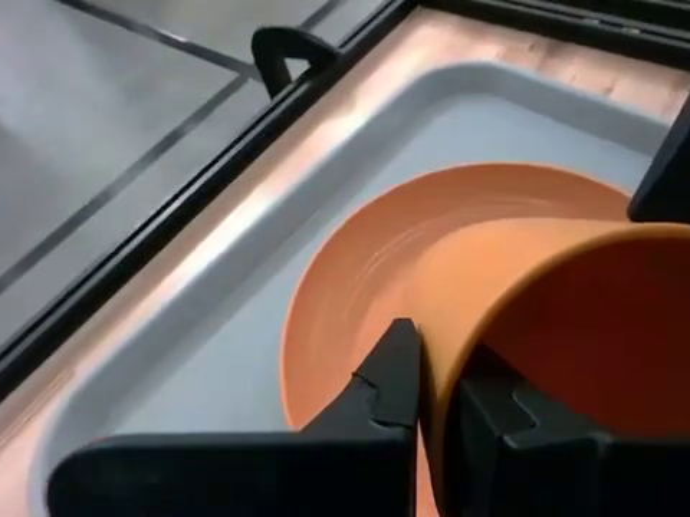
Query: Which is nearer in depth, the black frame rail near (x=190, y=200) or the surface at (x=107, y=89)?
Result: The black frame rail near (x=190, y=200).
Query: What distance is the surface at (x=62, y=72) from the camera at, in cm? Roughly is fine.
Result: 219 cm.
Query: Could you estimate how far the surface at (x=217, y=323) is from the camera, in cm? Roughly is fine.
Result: 33 cm.
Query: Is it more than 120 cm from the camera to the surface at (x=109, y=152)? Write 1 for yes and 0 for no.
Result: 1
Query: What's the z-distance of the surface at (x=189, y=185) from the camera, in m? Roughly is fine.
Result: 0.39 m.
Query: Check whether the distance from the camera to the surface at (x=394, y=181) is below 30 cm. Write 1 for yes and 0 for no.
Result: 0
